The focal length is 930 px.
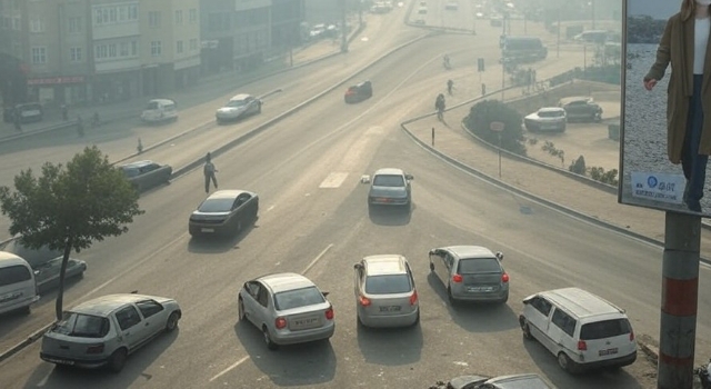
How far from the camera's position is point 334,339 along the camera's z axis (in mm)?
22312

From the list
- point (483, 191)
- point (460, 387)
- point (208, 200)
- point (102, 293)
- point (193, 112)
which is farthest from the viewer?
point (193, 112)

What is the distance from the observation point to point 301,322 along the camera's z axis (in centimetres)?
2098

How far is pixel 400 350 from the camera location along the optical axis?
21516mm

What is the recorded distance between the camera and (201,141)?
184 feet

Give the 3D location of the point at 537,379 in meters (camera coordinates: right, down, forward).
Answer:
(3.17, 3.23, 16.28)

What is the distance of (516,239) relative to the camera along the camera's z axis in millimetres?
33188

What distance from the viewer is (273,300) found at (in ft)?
70.4

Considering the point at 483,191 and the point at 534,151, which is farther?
the point at 534,151

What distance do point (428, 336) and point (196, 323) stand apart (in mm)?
5969

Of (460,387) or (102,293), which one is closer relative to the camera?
(460,387)

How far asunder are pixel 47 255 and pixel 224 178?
630 inches

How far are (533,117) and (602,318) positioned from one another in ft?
156

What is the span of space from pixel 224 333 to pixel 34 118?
158 ft

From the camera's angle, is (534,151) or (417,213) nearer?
(417,213)

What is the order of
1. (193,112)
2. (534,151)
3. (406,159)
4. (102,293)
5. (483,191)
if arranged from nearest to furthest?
(102,293) → (483,191) → (406,159) → (534,151) → (193,112)

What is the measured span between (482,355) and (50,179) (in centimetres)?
1239

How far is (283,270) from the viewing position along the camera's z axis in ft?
94.6

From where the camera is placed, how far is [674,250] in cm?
1695

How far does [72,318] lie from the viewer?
811 inches

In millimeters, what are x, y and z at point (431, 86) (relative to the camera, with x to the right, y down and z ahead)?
(6431, -9153, 78750)

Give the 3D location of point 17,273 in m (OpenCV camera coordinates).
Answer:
(-9.32, 2.19, 25.67)

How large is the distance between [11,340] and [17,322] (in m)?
1.88
